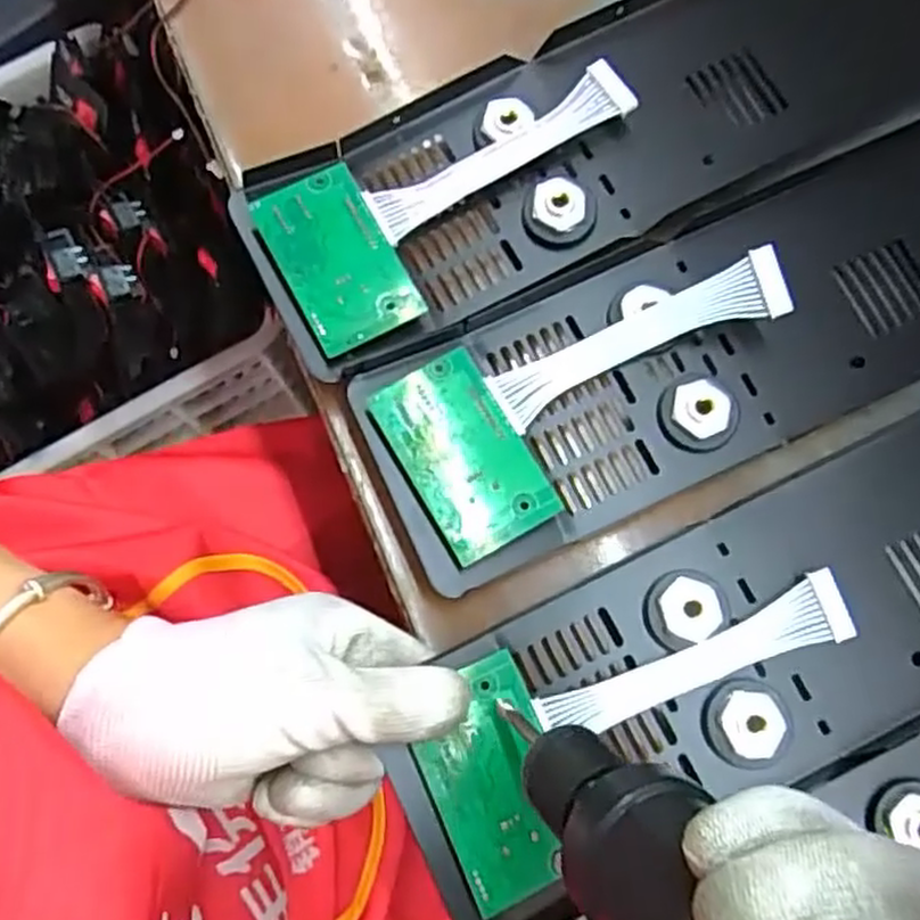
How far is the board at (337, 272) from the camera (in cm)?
32.7
